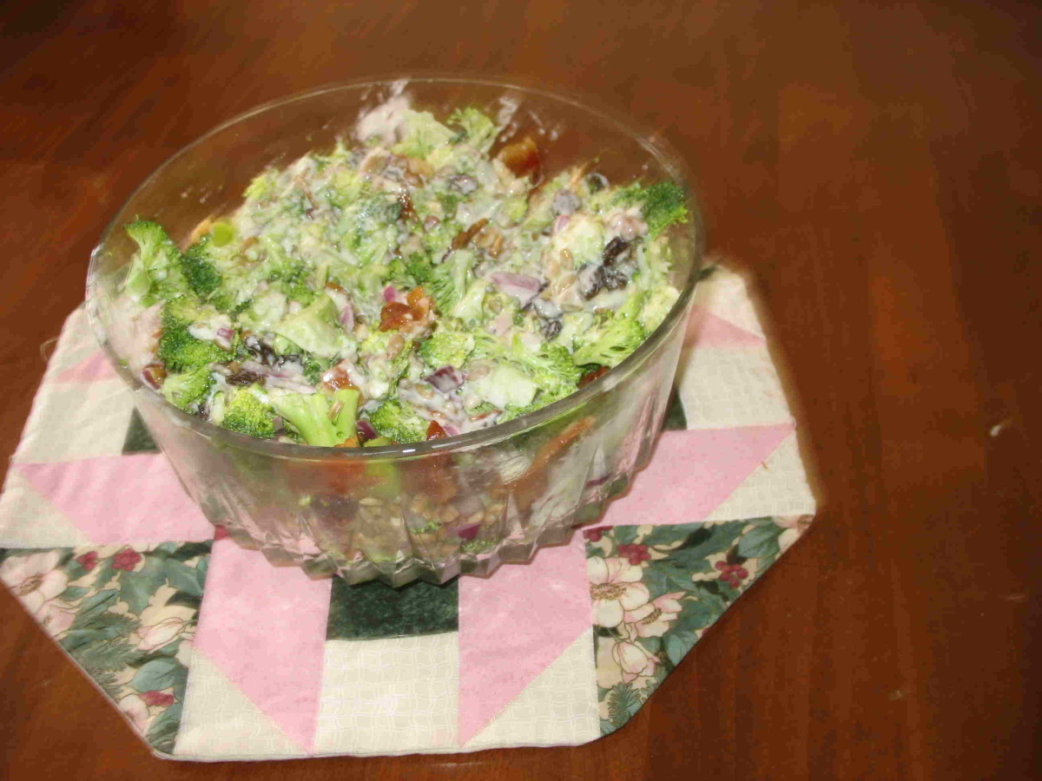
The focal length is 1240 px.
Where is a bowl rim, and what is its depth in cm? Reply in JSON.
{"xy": [452, 442], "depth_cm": 37.4}
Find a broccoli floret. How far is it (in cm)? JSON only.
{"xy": [319, 416], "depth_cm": 42.0}
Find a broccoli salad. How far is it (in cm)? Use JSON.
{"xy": [402, 288], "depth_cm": 48.6}
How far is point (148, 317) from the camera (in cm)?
46.5
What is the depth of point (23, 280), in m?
0.586
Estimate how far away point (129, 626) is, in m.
0.458
